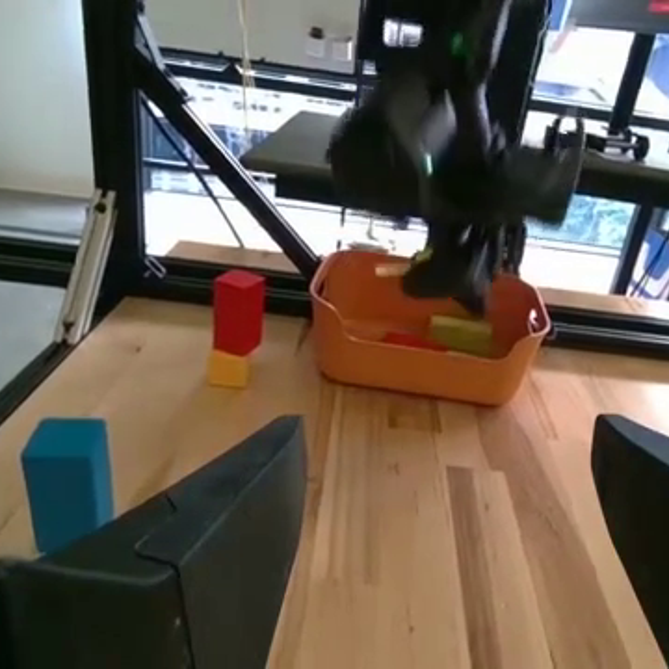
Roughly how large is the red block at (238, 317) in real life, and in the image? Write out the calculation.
Physical span ≈ 6.9 cm
Opposite edges: (238, 270), (238, 355)
Span in the image = 355 − 270 = 85 px
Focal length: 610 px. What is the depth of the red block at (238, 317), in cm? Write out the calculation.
Distance = focal length × physical span ÷ span in the image = 610 × 6.9 ÷ 85 = 49.5 cm
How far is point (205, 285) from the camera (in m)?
0.632
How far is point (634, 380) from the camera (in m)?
0.619
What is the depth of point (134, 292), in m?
0.620
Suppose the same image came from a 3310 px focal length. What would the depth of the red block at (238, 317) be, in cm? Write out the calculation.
Distance = focal length × physical span ÷ span in the image = 3310 × 6.9 ÷ 85 = 268.7 cm
